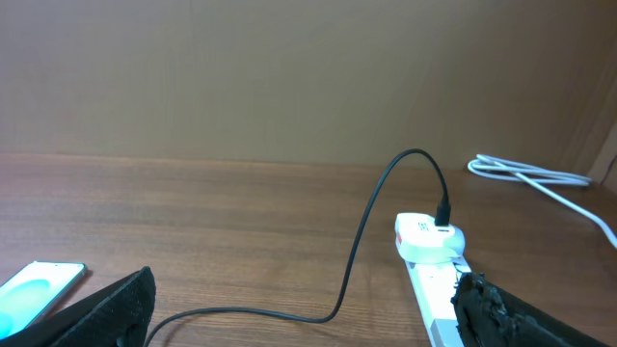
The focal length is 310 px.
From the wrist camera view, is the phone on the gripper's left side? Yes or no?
Yes.

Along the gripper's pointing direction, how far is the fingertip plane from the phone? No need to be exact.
0.17 m.

